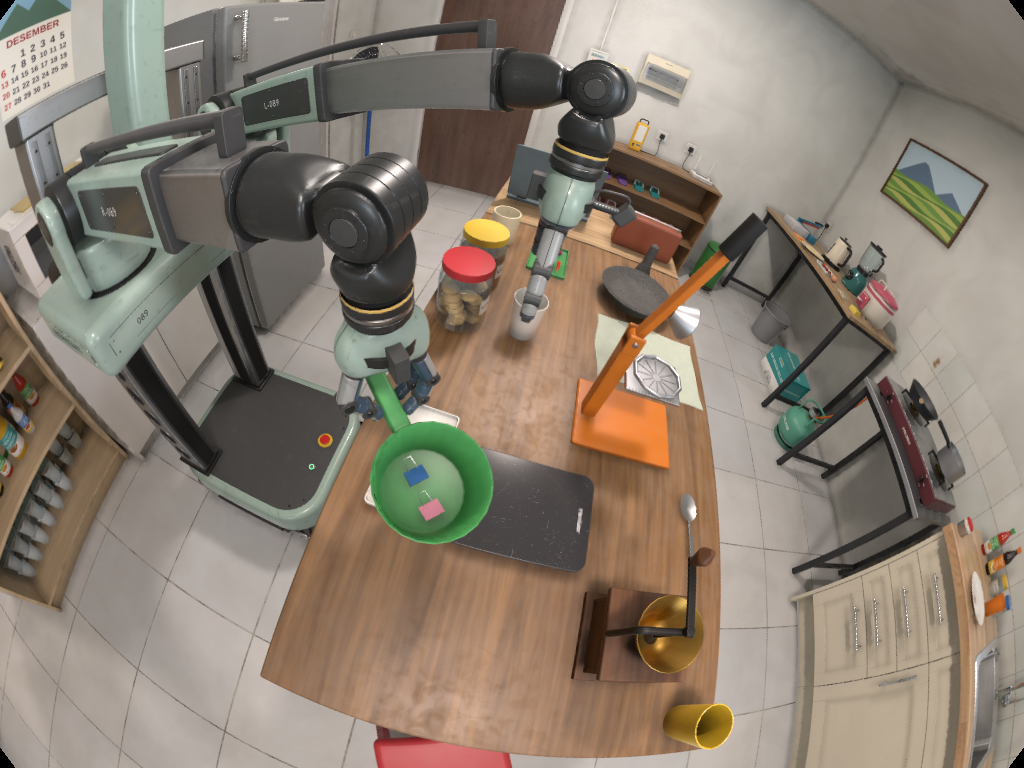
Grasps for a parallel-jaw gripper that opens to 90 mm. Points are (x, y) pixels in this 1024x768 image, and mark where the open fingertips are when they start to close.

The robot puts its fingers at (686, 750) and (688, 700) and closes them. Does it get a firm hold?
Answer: Yes

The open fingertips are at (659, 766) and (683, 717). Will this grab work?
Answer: No

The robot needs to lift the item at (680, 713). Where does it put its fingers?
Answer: [[680, 751], [694, 697]]

